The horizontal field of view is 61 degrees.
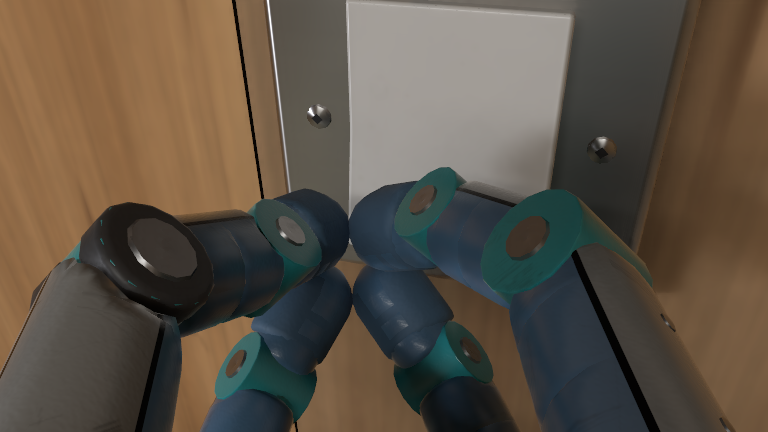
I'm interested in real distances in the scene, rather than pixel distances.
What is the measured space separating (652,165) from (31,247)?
0.655 ft

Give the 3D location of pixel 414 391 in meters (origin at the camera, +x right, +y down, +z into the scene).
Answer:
(0.006, 0.032, 0.119)

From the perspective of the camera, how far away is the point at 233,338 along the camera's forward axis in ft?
0.719

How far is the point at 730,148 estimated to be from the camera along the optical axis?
13.6 centimetres

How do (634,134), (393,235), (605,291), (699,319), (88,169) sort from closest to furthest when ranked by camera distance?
1. (605,291)
2. (393,235)
3. (634,134)
4. (699,319)
5. (88,169)

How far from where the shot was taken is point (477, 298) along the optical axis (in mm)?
178

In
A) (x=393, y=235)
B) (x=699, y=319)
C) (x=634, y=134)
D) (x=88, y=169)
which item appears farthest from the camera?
(x=88, y=169)

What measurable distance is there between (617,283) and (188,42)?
129 millimetres

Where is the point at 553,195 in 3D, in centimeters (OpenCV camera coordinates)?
(2.0, -0.2, 7.8)

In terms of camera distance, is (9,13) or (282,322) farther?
(9,13)

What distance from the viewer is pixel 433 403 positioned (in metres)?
0.115

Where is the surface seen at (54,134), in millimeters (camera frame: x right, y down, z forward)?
(-97, -24, 191)

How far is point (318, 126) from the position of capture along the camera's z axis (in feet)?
0.490

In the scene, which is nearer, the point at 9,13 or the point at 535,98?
the point at 535,98

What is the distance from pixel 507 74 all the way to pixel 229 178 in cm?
8.8

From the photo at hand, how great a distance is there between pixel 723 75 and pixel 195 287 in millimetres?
110

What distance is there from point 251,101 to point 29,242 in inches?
4.42

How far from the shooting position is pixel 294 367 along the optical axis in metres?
0.118

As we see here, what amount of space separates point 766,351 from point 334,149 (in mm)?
117

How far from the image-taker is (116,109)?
0.587 ft

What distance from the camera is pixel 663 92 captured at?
12.3 cm

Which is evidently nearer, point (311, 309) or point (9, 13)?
point (311, 309)

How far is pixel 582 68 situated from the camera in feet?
0.412
